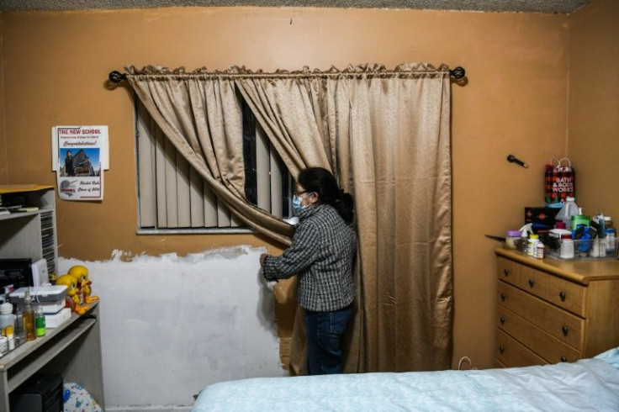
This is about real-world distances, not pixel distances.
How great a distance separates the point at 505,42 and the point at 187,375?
2936 millimetres

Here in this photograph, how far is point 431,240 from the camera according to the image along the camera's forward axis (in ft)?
7.65

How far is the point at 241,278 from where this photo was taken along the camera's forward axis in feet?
7.83

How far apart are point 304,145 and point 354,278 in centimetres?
86

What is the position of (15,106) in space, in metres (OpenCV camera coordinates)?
(-1.82, -0.62, 2.32)

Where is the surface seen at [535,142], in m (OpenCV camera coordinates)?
(1.46, -0.41, 2.43)

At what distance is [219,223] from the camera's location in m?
2.38

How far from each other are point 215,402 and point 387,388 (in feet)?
1.89

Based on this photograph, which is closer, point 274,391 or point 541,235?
point 274,391

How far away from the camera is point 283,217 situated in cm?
244

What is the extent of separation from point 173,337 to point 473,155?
2.25 metres

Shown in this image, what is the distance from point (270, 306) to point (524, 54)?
2.29 metres

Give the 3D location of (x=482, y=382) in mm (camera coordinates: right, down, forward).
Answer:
(604, 619, 1312)

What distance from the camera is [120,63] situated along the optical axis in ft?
7.61

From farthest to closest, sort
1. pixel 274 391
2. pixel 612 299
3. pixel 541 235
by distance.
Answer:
pixel 541 235 > pixel 612 299 > pixel 274 391

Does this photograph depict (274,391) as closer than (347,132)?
Yes

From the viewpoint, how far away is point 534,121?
2420mm

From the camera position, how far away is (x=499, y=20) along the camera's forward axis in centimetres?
238

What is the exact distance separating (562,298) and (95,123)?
276 centimetres

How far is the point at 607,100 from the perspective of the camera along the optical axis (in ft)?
6.95

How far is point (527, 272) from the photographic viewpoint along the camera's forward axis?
204 centimetres

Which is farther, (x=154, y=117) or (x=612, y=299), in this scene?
(x=154, y=117)

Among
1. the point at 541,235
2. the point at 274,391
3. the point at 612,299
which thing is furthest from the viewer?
the point at 541,235
